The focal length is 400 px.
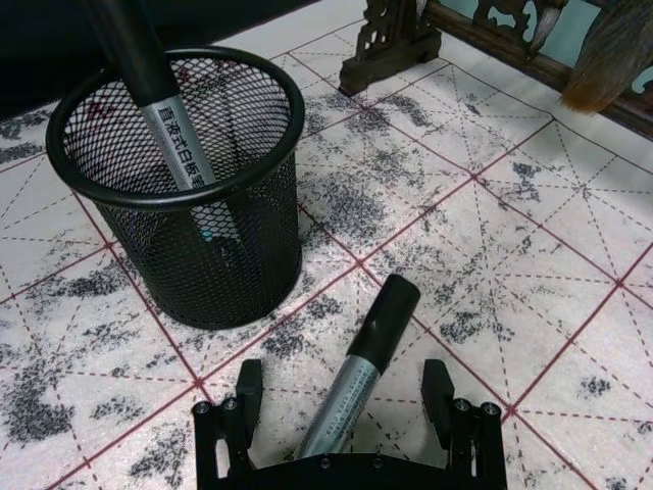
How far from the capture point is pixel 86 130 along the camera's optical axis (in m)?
0.154

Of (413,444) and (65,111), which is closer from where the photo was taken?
(65,111)

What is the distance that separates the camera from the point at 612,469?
16.6cm

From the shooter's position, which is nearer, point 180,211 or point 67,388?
point 180,211

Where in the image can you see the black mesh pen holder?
(241, 267)

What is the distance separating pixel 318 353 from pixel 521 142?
0.211m

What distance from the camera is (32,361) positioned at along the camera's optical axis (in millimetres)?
186

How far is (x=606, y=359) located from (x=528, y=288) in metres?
0.048

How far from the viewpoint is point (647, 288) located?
8.48 inches

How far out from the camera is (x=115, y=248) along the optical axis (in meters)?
0.224

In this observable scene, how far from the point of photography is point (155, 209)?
0.119 m

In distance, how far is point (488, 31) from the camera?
0.251 metres

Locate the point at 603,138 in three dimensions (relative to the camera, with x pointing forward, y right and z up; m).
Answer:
(0.288, 0.203, 0.078)

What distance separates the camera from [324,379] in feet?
0.607

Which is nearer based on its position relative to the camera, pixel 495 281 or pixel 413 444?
pixel 413 444

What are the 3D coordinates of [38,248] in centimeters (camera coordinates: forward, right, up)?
(22.2, -16.0, -0.2)

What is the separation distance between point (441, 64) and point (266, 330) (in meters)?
0.274

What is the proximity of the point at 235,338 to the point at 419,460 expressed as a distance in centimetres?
9.9
